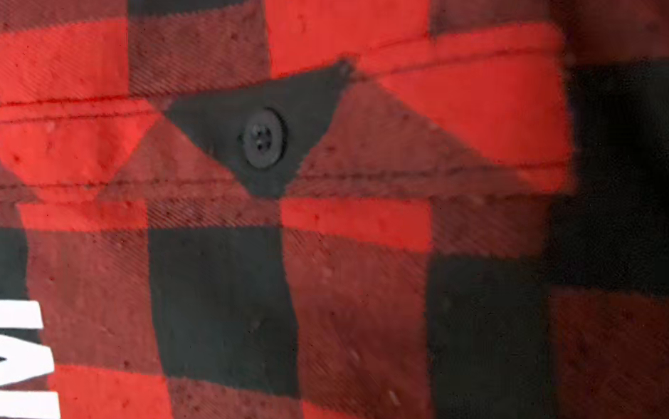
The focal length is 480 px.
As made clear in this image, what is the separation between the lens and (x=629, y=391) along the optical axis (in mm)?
89

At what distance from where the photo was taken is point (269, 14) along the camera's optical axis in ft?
0.323

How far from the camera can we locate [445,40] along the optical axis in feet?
0.262

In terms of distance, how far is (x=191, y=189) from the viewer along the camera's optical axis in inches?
4.30

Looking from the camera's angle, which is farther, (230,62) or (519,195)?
(230,62)

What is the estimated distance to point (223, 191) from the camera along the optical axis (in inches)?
4.22

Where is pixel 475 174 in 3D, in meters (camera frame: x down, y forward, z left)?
(-0.005, 0.080, -0.020)

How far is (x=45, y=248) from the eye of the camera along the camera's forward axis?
115 millimetres

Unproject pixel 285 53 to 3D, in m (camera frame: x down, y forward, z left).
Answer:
(-0.029, 0.097, 0.010)

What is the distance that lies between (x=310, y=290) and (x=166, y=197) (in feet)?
0.134

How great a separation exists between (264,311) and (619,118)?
73mm

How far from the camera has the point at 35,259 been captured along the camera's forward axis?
0.382 feet

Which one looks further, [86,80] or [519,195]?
[86,80]

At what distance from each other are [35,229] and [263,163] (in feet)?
0.222

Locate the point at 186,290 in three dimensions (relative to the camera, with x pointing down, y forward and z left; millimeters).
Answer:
(19, 115, 37)

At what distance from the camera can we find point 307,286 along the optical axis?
0.103 meters

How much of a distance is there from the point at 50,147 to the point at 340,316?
80 mm

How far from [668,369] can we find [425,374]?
0.116ft

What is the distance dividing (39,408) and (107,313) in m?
0.040

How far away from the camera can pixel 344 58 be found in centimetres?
8.9

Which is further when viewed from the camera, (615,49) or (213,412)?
(213,412)
